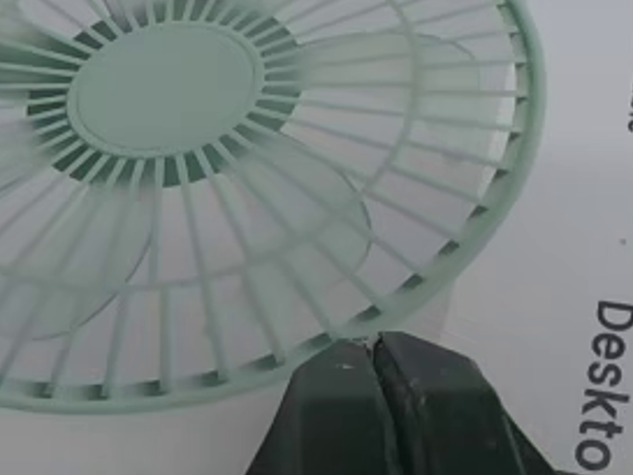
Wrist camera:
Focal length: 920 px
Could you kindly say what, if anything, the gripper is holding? Nothing that can be seen
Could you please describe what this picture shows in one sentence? A close-up of a pale surface printed with a light green fan and part of a word reading "Deskto", with dark gripper fingers at the bottom edge.
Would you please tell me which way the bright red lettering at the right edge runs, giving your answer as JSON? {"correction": "the lettering is dark grey or black, not bright red", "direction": "sideways, running down the right edge"}
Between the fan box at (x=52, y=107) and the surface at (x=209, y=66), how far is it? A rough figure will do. 3 cm
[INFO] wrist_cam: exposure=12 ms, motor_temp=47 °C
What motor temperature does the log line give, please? The log line gives a motor temperature of 47 °C.
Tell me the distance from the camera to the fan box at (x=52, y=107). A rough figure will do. 15 cm
